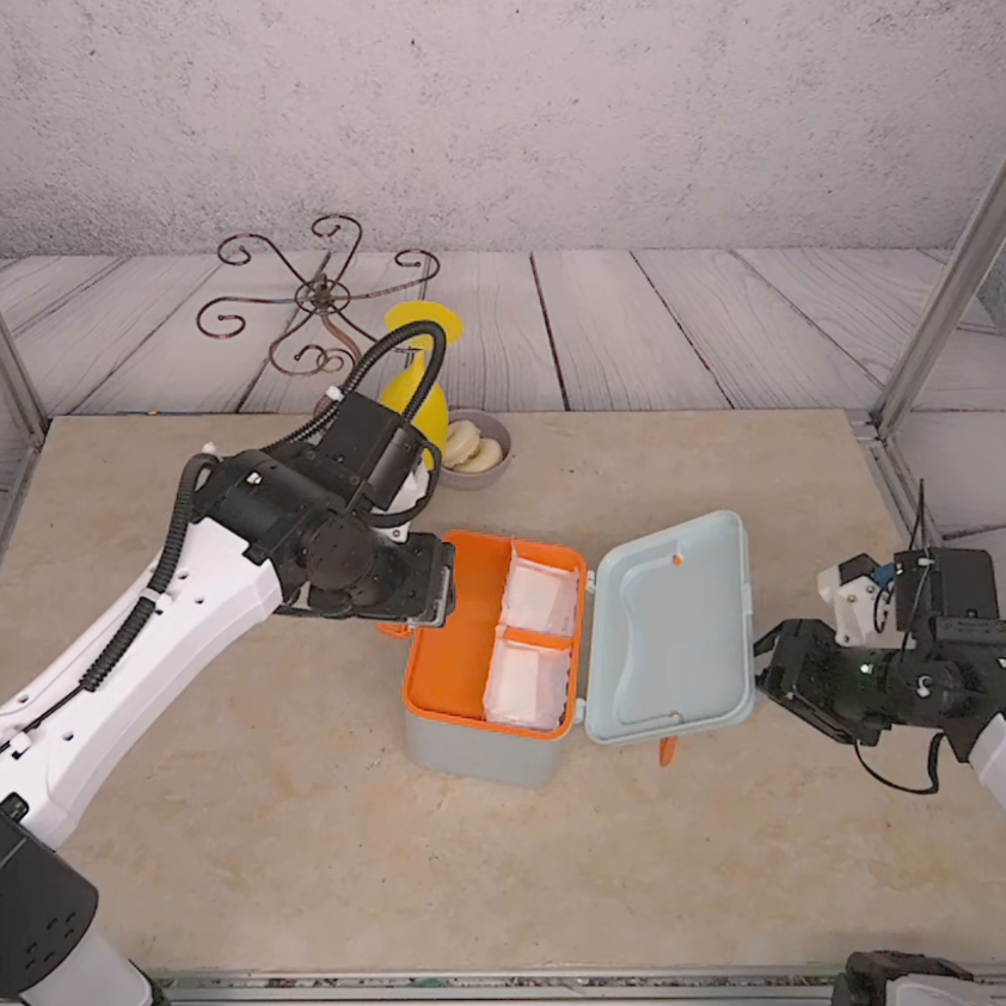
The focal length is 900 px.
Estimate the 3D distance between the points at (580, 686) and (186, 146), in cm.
69.8
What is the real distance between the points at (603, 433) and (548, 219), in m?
0.32
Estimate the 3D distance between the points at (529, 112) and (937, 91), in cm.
41.7
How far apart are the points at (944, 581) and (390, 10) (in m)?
0.70
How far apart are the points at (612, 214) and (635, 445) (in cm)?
31.4
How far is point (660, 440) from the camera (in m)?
1.21
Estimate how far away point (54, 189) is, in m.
1.02
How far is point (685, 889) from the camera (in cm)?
84.0
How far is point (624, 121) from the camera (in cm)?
95.9
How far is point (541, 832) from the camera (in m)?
0.88
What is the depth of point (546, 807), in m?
0.89
